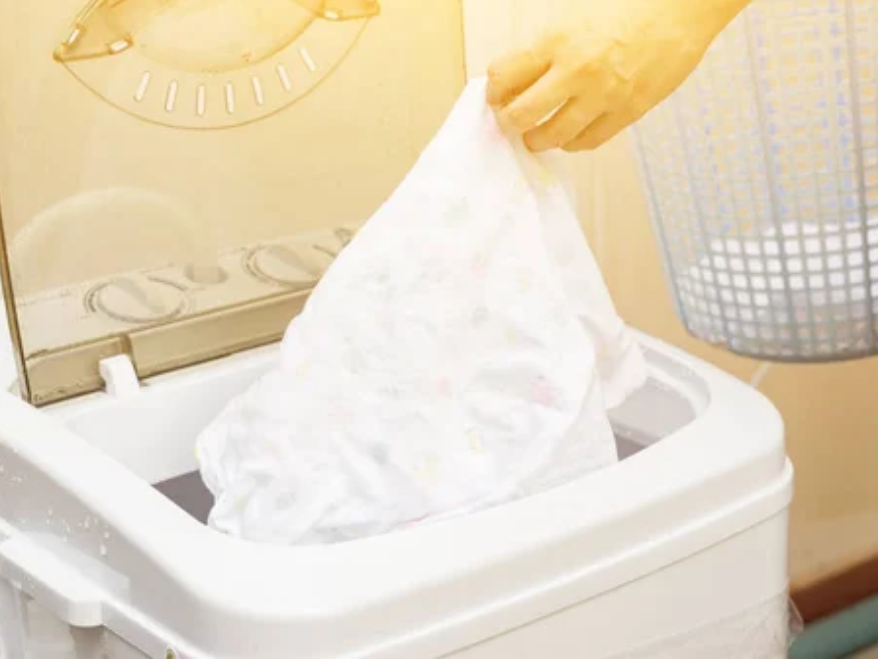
1. Distance, the transparent amber lid near (200, 114) to the white laundry cloth near (434, 359)? Round it.
Around 0.3 m.
2. Report the depth value at the white laundry cloth near (434, 359). Round it.
It's about 1.3 m away.
